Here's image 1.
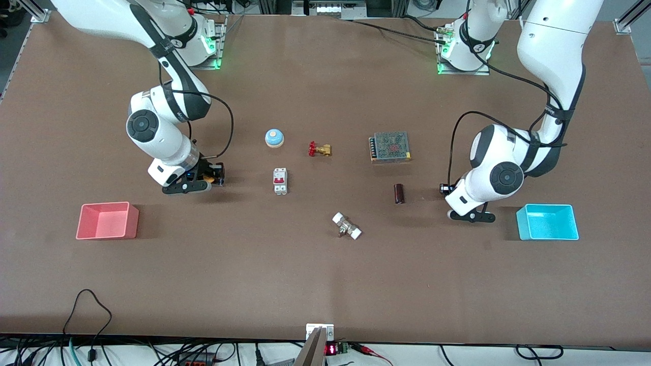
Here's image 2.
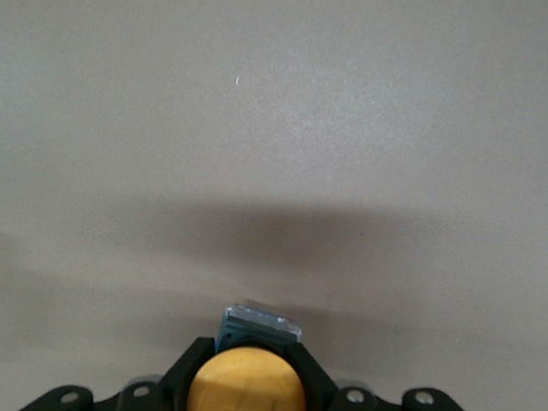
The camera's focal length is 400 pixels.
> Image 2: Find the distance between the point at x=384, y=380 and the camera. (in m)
0.214m
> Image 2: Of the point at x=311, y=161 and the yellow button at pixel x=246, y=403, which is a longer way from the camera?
the point at x=311, y=161
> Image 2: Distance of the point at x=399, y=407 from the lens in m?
0.106m
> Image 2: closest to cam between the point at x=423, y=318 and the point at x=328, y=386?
the point at x=328, y=386
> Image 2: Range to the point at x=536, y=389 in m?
0.207m
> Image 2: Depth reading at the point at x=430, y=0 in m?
0.196m
